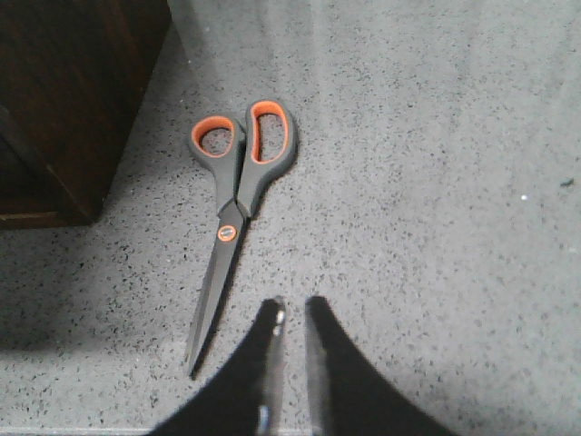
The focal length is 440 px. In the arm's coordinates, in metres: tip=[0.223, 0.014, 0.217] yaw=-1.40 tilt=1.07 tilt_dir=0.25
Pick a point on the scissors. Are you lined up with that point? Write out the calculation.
Scissors: at (231, 213)
Where the gripper would land, going straight down: (334, 434)
Offset right in the picture ≈ -0.051 m
Offset up in the picture ≈ 0.122 m
Picture right, in the arm's axes = (cos(yaw), sin(yaw)) = (cos(-1.40), sin(-1.40)) = (0.170, -0.985)
Picture up, in the arm's axes = (-sin(yaw), cos(yaw)) = (0.985, 0.170)
Move = offset right · picture right + offset up · picture up = -0.051 · (0.170, -0.985) + 0.122 · (0.985, 0.170) = (0.112, 0.071) m
New position = tip + move = (0.223, 0.014) + (0.112, 0.071) = (0.335, 0.085) m
Length of the move = √(0.112² + 0.071²) = 0.133 m
Lined up (within 0.02 m)? 0.133 ≥ 0.02, so no
